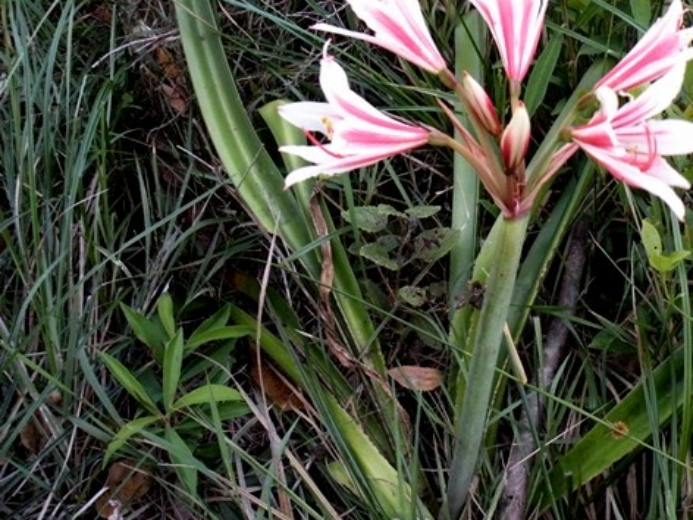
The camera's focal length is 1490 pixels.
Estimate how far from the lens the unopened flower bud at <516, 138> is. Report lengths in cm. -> 113.4 cm
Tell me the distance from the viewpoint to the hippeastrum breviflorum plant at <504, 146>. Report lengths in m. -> 1.149 m
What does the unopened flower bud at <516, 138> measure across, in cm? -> 2.2 cm
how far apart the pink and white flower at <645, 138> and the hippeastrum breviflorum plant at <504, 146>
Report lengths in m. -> 0.108 m
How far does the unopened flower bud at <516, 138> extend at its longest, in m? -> 0.052 m
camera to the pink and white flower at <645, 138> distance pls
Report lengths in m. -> 1.132 m
